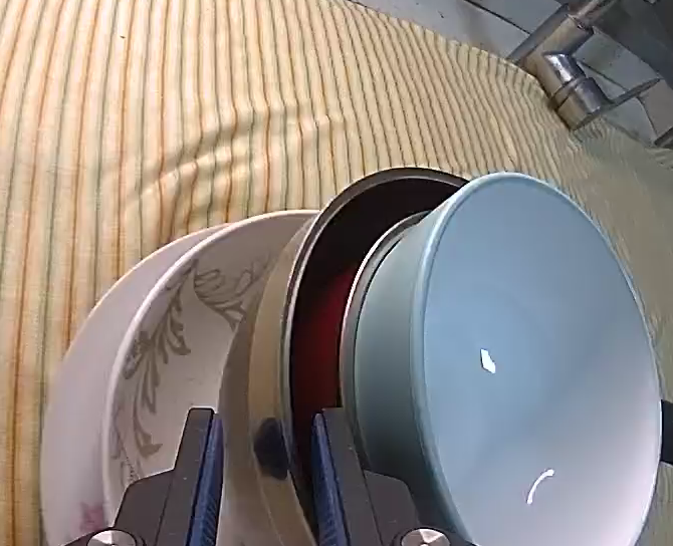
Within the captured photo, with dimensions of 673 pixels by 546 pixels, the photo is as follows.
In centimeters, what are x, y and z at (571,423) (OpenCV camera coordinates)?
(6.6, 4.1, 16.1)

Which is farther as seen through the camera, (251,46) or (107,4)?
(251,46)

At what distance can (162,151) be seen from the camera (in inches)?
9.87

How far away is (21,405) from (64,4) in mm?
197

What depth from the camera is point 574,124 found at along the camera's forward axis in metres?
0.468

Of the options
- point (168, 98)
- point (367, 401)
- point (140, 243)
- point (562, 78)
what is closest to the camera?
point (367, 401)

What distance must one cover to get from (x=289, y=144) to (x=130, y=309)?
0.147 meters

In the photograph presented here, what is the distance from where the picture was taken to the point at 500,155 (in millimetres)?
401

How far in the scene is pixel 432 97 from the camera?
390 mm

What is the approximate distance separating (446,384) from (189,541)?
75mm

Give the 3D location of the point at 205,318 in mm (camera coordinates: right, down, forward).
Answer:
(-41, 14, 190)

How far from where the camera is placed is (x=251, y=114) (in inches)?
11.36

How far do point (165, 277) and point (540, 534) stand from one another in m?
0.121

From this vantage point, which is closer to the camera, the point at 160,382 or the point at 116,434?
the point at 116,434

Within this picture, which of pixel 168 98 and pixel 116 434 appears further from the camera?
pixel 168 98

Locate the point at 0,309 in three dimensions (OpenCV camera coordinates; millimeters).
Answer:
(-116, 13, 192)

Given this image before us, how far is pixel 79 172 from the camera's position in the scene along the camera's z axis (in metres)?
0.228

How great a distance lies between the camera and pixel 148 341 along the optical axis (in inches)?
6.50

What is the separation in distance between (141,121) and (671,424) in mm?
237

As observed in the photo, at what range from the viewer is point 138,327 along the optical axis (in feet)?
0.513

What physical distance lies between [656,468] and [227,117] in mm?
229

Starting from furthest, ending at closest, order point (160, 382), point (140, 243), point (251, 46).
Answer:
point (251, 46) → point (140, 243) → point (160, 382)

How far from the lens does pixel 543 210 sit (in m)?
0.157
